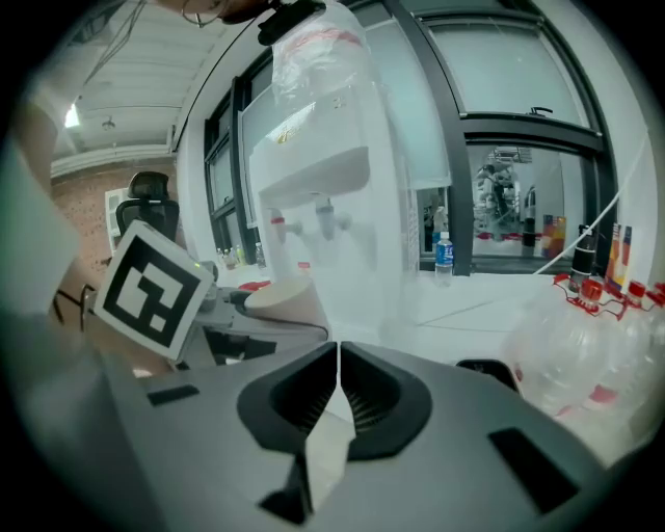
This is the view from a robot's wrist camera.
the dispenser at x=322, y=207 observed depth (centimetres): 19.3
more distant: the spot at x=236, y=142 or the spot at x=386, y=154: spot at x=236, y=142
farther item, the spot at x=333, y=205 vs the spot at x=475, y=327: spot at x=475, y=327
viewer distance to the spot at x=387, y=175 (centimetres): 16.2
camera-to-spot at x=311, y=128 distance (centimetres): 18.3
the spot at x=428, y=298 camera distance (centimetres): 49.9
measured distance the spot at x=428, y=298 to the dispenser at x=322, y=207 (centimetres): 49.6
